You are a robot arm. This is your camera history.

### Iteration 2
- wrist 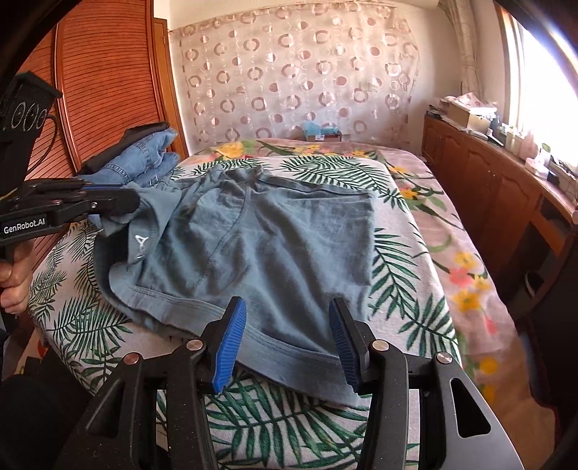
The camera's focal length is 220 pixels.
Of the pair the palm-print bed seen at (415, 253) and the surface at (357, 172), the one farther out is the surface at (357, 172).
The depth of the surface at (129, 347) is 0.145 metres.

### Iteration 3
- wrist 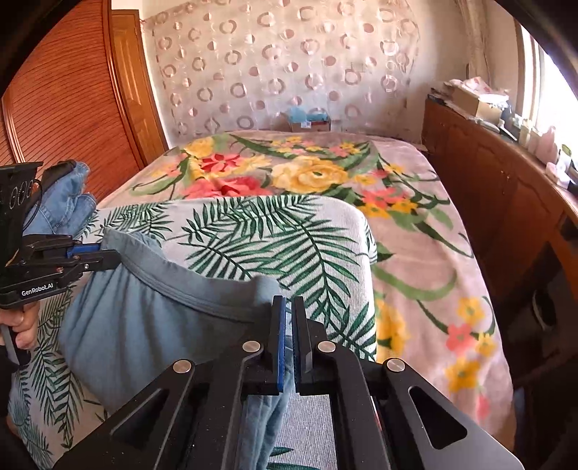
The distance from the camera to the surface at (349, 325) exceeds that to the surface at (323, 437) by 0.052 metres.
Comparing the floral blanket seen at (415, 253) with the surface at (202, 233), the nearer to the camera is the surface at (202, 233).

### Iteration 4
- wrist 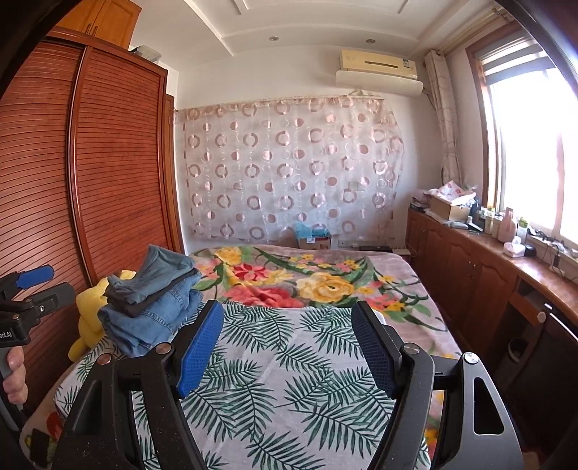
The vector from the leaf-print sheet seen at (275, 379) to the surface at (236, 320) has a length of 0.194 metres.
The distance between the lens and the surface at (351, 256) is 1.476 metres.
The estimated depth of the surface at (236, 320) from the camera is 0.496 metres.
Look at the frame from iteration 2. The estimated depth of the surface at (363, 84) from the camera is 1.482 metres.
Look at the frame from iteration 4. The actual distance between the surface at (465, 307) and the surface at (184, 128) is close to 2.948 metres.
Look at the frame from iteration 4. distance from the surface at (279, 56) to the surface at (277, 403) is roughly 2.611 metres
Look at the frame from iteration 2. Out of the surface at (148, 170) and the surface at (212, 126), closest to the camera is the surface at (148, 170).
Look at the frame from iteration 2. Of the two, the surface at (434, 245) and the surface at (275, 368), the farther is the surface at (434, 245).
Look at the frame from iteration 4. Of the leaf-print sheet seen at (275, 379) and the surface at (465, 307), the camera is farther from the surface at (465, 307).
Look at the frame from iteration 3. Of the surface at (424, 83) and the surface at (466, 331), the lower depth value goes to the surface at (466, 331).
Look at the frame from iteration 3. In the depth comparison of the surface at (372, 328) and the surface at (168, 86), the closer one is the surface at (372, 328).
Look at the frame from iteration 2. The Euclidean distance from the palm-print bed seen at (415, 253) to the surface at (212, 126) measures 2.340 metres.
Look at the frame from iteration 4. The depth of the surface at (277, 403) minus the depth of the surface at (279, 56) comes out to -1.389 metres.
